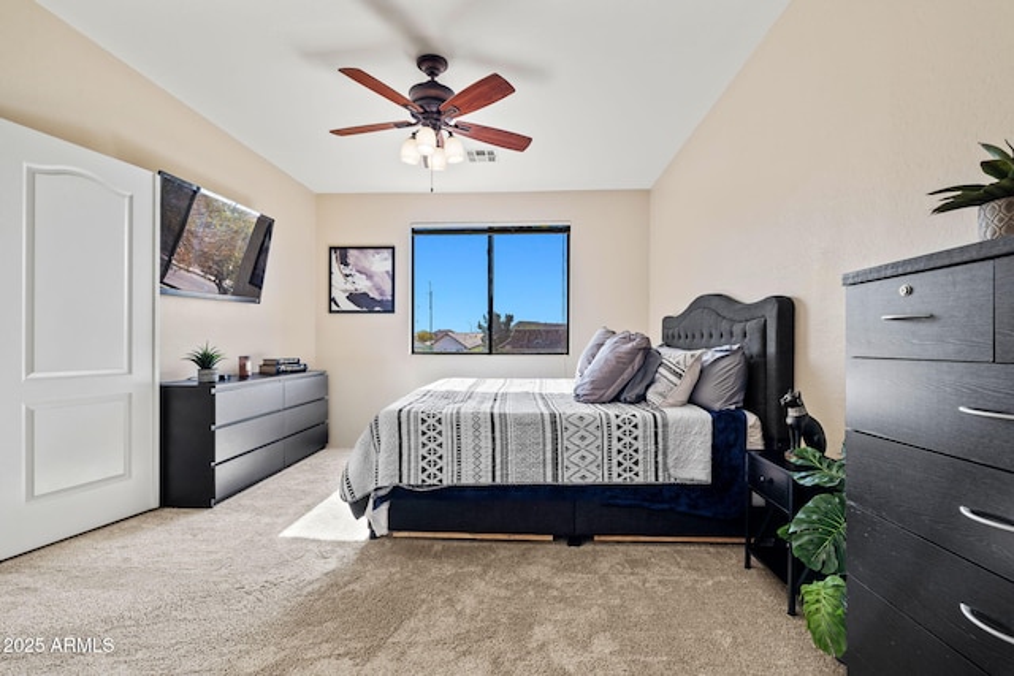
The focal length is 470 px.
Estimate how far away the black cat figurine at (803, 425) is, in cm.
186.2
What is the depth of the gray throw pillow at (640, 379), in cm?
279.1
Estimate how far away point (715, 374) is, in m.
2.559
